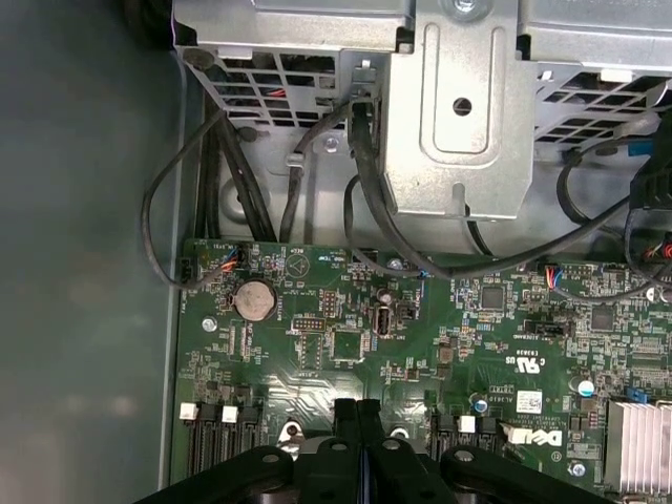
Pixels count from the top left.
1. Which is nearer to the camera, would you say: point (147, 405) or the grey metal drive cage seen at (452, 116)?
the grey metal drive cage seen at (452, 116)
2. Note to self: check how much farther point (607, 131) is from the camera than point (357, 453). Roughly is fine.
9 centimeters
3. i need the depth for point (225, 141)
Roughly is fine.
22 centimeters
4. what is distance of the board seen at (347, 347) to the camera
Roughly is fine.
22 centimeters
